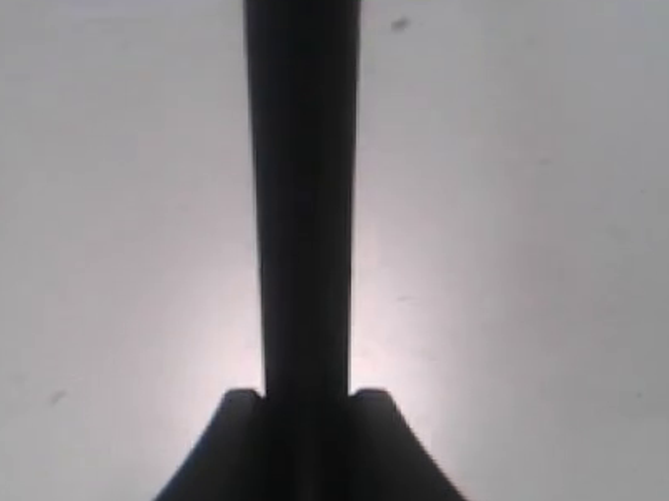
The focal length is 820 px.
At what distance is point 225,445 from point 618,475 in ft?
0.699

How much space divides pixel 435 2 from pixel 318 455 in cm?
8.0

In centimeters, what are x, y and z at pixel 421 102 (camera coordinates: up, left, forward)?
(2.9, -1.7, 16.1)

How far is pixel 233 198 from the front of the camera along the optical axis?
0.192 metres

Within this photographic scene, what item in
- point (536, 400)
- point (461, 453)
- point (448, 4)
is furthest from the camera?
point (461, 453)

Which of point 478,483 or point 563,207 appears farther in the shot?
point 478,483

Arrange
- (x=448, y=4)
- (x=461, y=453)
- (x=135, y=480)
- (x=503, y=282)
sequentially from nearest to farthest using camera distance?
(x=448, y=4)
(x=503, y=282)
(x=461, y=453)
(x=135, y=480)

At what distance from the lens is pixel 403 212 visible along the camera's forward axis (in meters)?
0.187

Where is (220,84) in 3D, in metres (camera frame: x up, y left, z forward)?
(0.034, 0.023, 0.164)

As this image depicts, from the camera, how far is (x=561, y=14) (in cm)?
14.1

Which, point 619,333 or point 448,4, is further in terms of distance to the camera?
point 619,333

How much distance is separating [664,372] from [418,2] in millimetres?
132

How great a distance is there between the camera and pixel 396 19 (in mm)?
146

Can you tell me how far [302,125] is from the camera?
85 mm

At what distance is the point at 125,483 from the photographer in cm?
35.1

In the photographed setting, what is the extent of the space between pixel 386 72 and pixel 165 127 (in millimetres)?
52

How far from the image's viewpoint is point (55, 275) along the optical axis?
9.05 inches

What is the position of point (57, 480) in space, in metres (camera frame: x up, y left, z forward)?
(-0.101, 0.122, 0.360)

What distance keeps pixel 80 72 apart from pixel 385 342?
112 mm

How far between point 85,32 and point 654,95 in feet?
0.355

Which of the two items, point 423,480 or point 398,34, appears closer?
point 423,480

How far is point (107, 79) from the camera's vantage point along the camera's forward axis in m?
0.168

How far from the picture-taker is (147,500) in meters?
0.362
